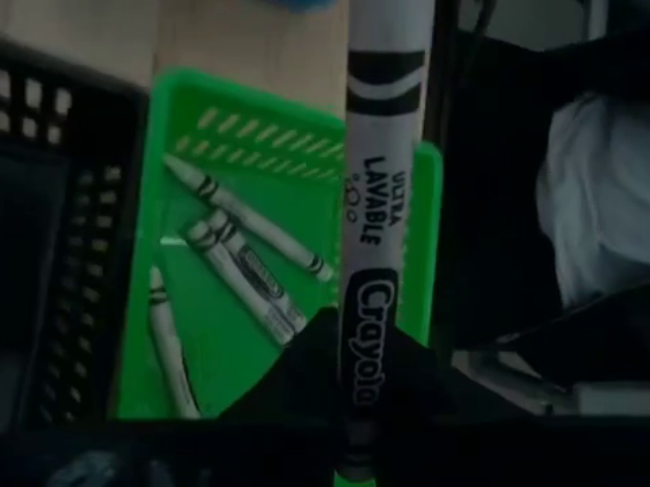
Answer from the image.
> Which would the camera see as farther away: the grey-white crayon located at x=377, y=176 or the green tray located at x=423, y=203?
Looks like the green tray.
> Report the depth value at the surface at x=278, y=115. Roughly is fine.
It's 138 millimetres away.
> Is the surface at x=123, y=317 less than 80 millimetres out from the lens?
Nope.
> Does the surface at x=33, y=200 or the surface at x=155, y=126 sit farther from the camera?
The surface at x=33, y=200 is the farther one.
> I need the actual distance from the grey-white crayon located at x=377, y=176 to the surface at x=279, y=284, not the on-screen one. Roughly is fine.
Around 142 millimetres, point to point.
